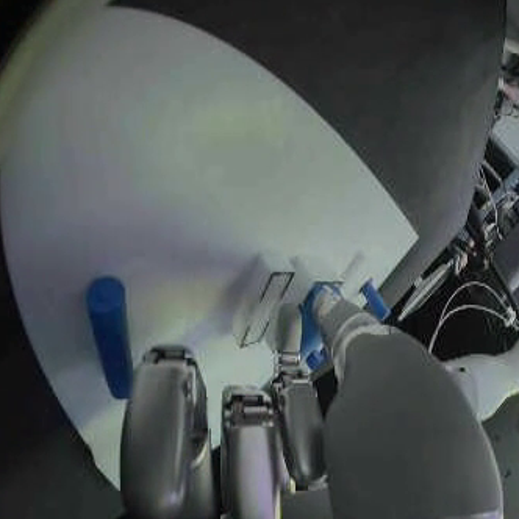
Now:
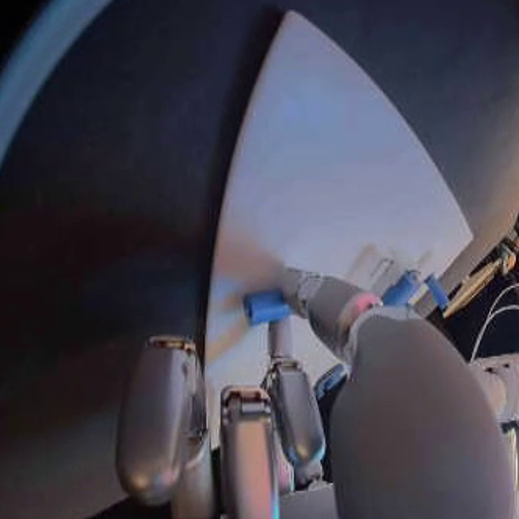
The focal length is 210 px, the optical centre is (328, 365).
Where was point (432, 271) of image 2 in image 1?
[368, 278]
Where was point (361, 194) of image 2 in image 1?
[218, 193]
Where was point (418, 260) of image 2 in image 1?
[343, 270]
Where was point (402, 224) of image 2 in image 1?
[307, 226]
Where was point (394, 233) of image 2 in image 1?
[298, 240]
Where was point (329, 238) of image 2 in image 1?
[185, 263]
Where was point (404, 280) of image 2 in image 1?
[317, 299]
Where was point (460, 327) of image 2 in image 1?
[415, 329]
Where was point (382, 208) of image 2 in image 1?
[263, 208]
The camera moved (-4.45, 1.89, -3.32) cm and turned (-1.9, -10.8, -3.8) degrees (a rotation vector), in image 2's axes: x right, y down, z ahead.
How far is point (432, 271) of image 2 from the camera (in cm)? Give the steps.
Same point in image 1: (368, 278)
Lens distortion: too large to triangulate
Depth ≈ 27.7 cm
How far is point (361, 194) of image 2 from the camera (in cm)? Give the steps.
Same point in image 1: (218, 193)
Lens distortion: too large to triangulate
Depth ≈ 10.1 cm
